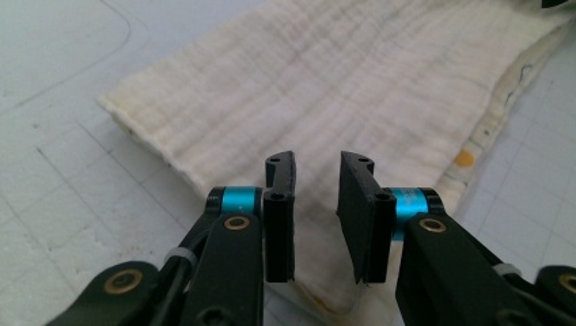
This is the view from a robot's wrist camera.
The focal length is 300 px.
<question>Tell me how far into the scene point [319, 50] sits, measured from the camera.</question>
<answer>17.0 cm.</answer>
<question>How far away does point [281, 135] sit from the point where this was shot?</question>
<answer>14.0 cm.</answer>
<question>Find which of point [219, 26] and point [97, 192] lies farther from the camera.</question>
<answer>Point [219, 26].</answer>
